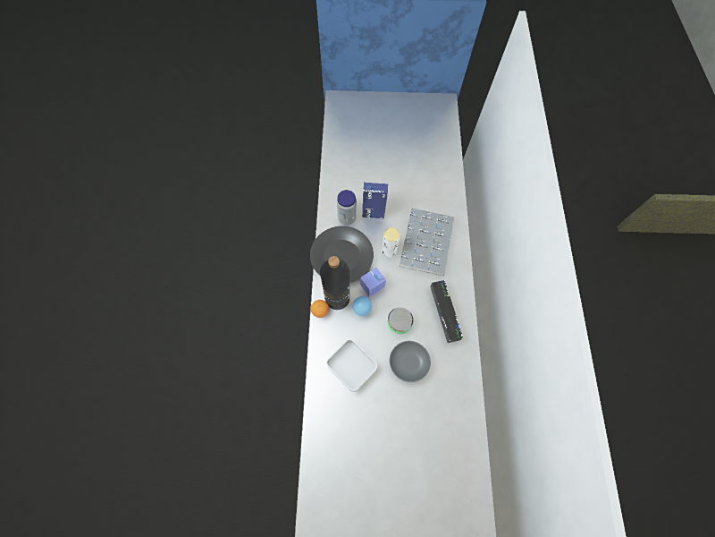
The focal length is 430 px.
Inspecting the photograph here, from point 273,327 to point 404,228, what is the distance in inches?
37.95

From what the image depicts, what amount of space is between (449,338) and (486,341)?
489 millimetres

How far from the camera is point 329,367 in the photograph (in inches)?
52.98

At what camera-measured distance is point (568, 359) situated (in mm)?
1105

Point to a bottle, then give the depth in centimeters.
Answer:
(335, 283), 123.9 centimeters

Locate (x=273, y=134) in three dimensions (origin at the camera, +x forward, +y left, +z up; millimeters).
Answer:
(2673, 529, 837)

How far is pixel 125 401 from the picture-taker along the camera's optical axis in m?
2.038

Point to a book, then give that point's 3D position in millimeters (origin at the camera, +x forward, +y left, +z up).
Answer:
[427, 242], at (1541, -253, 95)

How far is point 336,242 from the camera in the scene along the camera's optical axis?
5.102 feet

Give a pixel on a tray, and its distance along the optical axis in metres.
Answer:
(351, 365), 1.382 metres

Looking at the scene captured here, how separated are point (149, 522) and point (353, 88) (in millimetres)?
2065

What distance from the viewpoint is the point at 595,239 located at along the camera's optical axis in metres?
2.408

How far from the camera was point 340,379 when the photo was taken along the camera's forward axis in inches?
52.44

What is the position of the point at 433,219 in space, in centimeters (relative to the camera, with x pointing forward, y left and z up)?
(157.7, -27.9, 18.0)

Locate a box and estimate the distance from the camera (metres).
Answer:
(374,200), 1.485 metres

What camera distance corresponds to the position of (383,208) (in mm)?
1535

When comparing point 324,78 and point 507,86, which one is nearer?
point 507,86

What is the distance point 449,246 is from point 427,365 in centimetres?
43.7

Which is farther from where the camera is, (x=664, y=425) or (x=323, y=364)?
(x=664, y=425)

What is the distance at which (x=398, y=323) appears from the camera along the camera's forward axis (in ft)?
4.612

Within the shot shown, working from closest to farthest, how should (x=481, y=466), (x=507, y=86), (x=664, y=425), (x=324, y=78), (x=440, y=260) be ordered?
(x=481, y=466) < (x=440, y=260) < (x=507, y=86) < (x=324, y=78) < (x=664, y=425)
